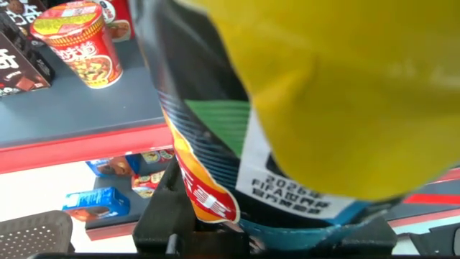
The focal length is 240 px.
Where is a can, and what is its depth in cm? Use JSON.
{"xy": [69, 26], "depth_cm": 28.9}
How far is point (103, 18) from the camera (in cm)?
31.3
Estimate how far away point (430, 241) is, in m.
0.307
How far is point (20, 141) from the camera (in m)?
0.310
